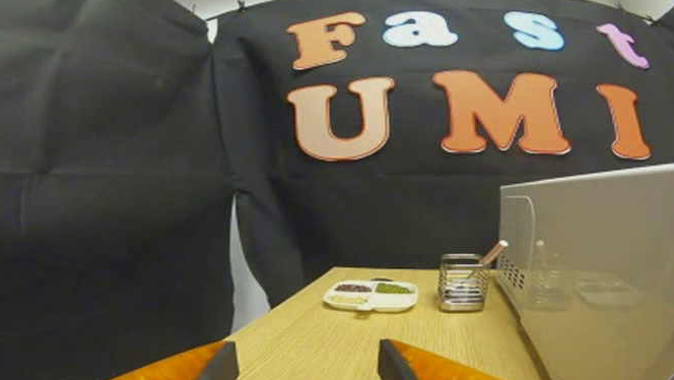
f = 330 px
(1) Tell me how far into the scene point [79, 82] sits, measured from the camera. Report lengths in cm. Reply in plain English.
Solution: Roughly 57.1 cm.
(2) Tell me how far into the scene point [205, 276] sits, measured from the camera. Report lengths in cm. Reply in plain English.
Solution: Roughly 90.2 cm.
(3) Tell me how far into the scene point [170, 242] sits, measured from the camera. Report lengths in cm. Reply in plain English.
Solution: Roughly 78.4 cm.
(4) Tell me how far into the scene point [188, 327] sits, measured from the camera. Report lengths in cm. Reply in plain English.
Solution: Roughly 78.6 cm.
(5) Tell me how far into the scene point [537, 263] sits, measured from the camera. Report lengths in cm. Reply in plain English.
Solution: Roughly 34.8 cm.
(6) Tell me how far into the scene point [378, 11] sits, measured from the camera. Report lengths in cm. Reply in plain English.
Solution: Roughly 107.4 cm.
